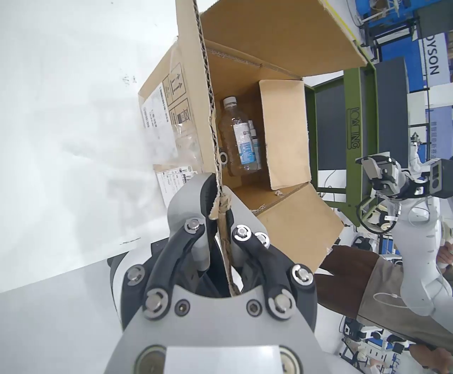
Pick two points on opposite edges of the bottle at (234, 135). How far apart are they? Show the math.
True size ≈ 6.3 cm
Edge pixels: (221, 139), (250, 132)
Apparent size = √((250 - 221)² + (139 - 132)²) = 30 px
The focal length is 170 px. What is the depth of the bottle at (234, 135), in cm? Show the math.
Depth = focal length · true size / apparent size = 170 · 6.3 / 30 = 35.7 cm
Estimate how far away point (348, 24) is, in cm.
268.2
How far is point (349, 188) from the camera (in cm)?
68.1
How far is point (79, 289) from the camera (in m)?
0.72
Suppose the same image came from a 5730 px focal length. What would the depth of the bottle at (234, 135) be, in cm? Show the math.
Depth = focal length · true size / apparent size = 5730 · 6.3 / 30 = 1203.3 cm
